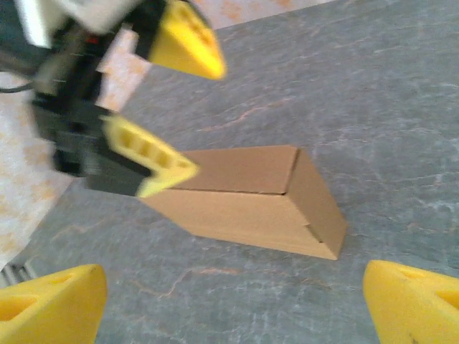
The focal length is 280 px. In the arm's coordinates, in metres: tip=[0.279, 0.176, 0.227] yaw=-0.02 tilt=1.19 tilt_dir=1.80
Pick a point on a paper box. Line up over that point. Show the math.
Paper box: at (251, 197)
Spot straight below the gripper: below the image
Offset right in the image ≈ -0.031 m
Offset up in the image ≈ 0.083 m
Image right, in the arm's axes = (cos(yaw), sin(yaw)) = (cos(-0.02), sin(-0.02)) = (1.000, -0.020)
Image up, in the arm's axes = (-sin(yaw), cos(yaw)) = (0.020, 1.000)
Move = offset right × image right + offset up × image up = -0.031 × (1.000, -0.020) + 0.083 × (0.020, 1.000) = (-0.029, 0.084) m
New position = tip + move = (0.279, 0.176) + (-0.029, 0.084) = (0.250, 0.260) m
Length of the move = √((-0.029)² + 0.084²) = 0.089 m
Lined up before moving (within 0.02 m)? 0.089 ≥ 0.02, so no
